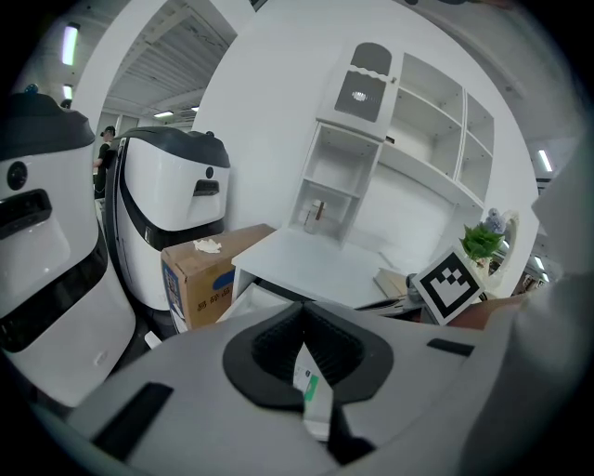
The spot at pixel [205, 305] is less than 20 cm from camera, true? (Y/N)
N.
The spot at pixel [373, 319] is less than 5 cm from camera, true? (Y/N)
N.
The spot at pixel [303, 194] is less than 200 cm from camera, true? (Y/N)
Y.
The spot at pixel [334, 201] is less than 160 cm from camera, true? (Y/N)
Y.
